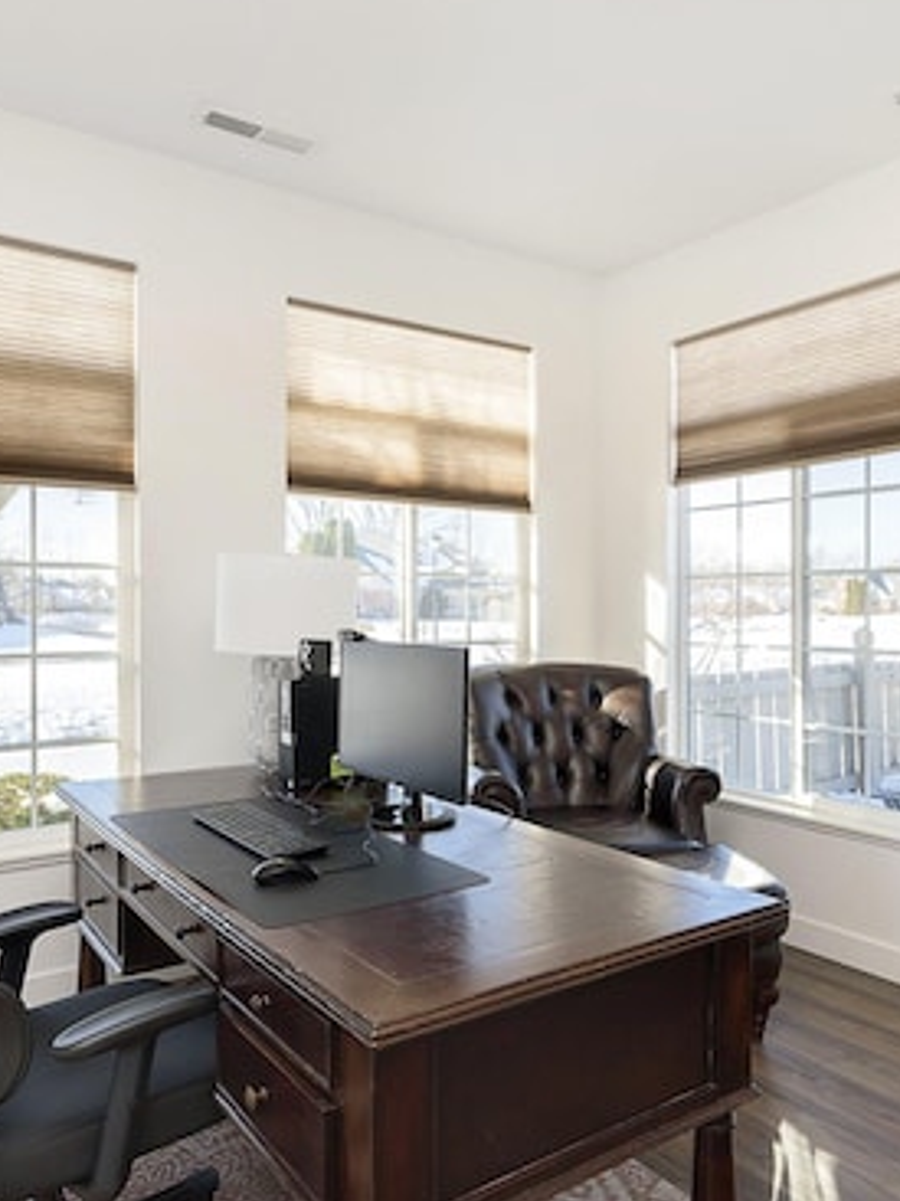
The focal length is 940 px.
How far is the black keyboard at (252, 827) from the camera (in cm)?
213.5
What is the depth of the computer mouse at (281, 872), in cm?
178.6
